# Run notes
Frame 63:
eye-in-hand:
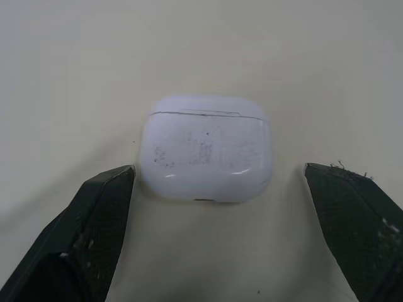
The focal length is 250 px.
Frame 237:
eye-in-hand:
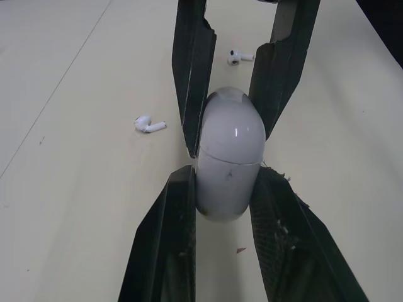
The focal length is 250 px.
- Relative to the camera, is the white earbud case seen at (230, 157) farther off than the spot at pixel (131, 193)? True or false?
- false
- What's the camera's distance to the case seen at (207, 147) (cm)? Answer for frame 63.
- 8.9 cm
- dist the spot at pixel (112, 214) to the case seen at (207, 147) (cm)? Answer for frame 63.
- 3.8 cm
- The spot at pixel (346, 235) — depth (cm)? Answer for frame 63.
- 7.3 cm
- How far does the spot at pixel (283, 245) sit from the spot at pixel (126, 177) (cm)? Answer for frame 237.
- 17.1 cm
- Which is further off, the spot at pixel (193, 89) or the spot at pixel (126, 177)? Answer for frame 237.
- the spot at pixel (126, 177)
